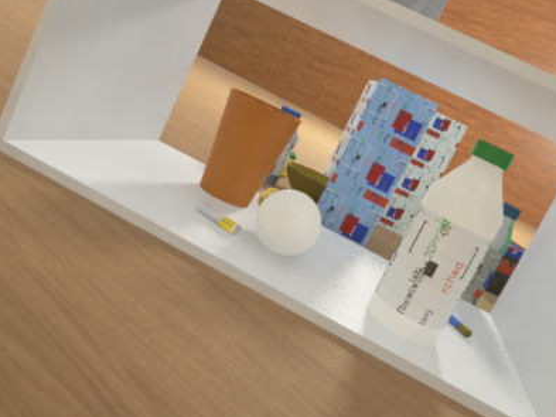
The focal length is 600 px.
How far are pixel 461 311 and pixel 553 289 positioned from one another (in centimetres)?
12.2

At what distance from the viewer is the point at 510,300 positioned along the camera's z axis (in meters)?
0.622

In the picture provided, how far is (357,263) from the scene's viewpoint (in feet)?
1.992

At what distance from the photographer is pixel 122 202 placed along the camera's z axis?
0.447 m

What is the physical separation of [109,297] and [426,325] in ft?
0.794

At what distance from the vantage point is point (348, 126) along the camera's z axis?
0.958 m

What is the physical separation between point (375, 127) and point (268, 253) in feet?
0.924

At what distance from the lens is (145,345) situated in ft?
0.955

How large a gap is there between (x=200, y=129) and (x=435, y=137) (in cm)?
39.9

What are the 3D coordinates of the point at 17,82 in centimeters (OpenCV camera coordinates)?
(-19.3, -9.3, 44.9)

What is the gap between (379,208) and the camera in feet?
2.384

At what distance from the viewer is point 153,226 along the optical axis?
17.29 inches

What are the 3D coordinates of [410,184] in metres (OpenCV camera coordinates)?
(0.210, -0.038, 0.946)

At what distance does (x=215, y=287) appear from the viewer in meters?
0.400
